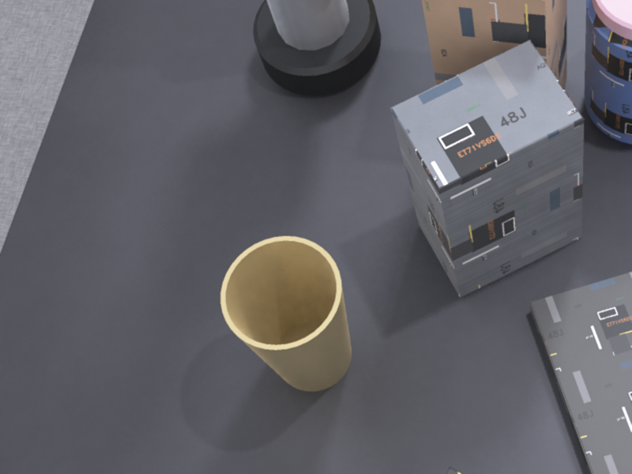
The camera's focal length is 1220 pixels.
Estimate the extra distance from the camera to the cup at (290, 309) compared with the point at (511, 165).
Answer: Approximately 11.3 cm.
Tell me: the box at (494, 166) or the point at (355, 77), which is nearer the camera?
Answer: The box at (494, 166).
need distance the cup at (290, 309) to the box at (494, 166)
Answer: Approximately 19.1 cm.
